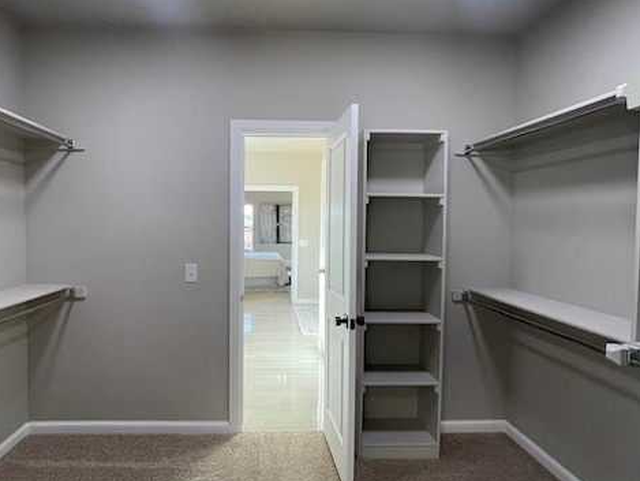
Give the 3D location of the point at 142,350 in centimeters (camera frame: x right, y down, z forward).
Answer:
(-119, 73, 260)

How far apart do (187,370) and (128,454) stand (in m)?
0.58

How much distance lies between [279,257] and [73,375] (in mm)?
6940

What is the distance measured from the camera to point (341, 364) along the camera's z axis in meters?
2.33

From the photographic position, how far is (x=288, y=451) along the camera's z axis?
2.55 metres

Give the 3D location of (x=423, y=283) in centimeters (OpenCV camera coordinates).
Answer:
(67, 28, 280)

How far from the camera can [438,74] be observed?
9.13ft

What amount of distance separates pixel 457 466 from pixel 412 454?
0.83 ft

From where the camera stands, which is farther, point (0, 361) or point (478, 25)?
point (478, 25)

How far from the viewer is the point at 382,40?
271 cm

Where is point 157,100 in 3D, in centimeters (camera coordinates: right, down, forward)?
(-107, -92, 255)

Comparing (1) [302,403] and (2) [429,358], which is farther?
(1) [302,403]

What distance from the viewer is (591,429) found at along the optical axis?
89.1 inches

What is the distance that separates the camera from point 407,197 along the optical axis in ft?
8.30

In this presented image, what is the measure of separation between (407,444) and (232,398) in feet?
3.73

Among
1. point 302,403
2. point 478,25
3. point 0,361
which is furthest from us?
point 302,403

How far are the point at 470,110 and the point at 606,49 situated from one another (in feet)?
2.54

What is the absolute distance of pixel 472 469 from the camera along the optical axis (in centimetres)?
249

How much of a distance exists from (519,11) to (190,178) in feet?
7.31

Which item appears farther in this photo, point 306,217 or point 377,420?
point 306,217

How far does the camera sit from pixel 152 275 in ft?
8.51

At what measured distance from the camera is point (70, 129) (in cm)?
248

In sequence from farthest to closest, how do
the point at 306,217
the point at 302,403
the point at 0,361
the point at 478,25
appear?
the point at 306,217 → the point at 302,403 → the point at 478,25 → the point at 0,361
